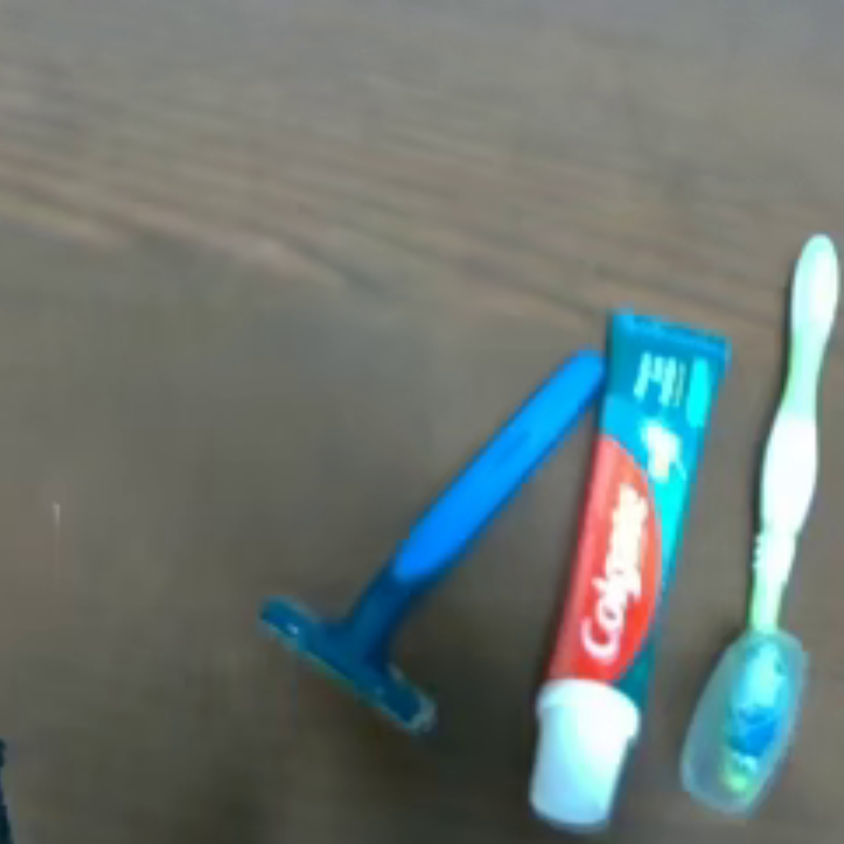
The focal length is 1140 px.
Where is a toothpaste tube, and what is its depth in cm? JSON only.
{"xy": [667, 362], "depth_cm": 31.0}
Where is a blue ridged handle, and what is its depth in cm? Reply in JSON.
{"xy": [471, 502], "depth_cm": 26.4}
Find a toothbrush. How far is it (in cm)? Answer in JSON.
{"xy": [751, 698], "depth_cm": 23.9}
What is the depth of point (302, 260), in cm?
32.3
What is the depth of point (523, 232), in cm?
34.7
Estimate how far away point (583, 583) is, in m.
0.253
